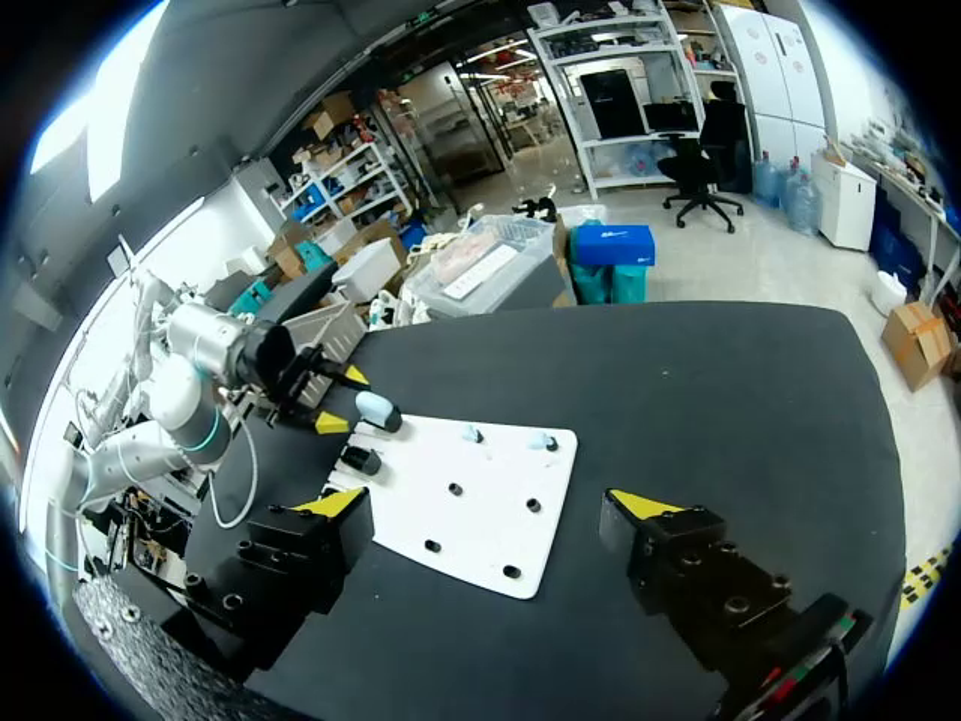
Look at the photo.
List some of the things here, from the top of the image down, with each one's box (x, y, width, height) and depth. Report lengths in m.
clear plastic bin: [405, 215, 149, 102]; 0.813 m
cardboard box: [553, 215, 24, 90]; 1.139 m
cardboard box: [333, 219, 74, 47]; 2.687 m
cardboard box: [266, 221, 45, 58]; 2.821 m
blue box: [571, 225, 84, 41]; 1.140 m
gray plastic crate: [284, 303, 82, 106]; 0.559 m
white board: [329, 415, 248, 184]; 0.273 m

